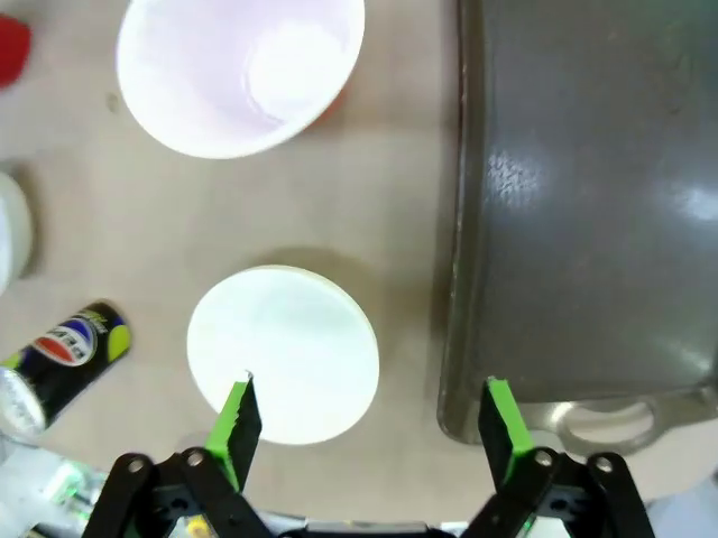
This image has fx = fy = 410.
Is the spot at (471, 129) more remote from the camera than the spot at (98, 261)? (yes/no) No
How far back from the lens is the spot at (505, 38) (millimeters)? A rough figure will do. Roughly 199 millimetres
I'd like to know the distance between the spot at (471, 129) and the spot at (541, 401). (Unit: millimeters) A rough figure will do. Roughly 196 millimetres
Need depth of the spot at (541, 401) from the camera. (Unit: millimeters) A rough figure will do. Roughly 268 millimetres
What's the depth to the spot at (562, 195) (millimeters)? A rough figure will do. Roughly 223 millimetres
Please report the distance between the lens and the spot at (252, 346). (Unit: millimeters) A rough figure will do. Roughly 220 millimetres
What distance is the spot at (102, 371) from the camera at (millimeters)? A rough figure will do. Roughly 245 millimetres
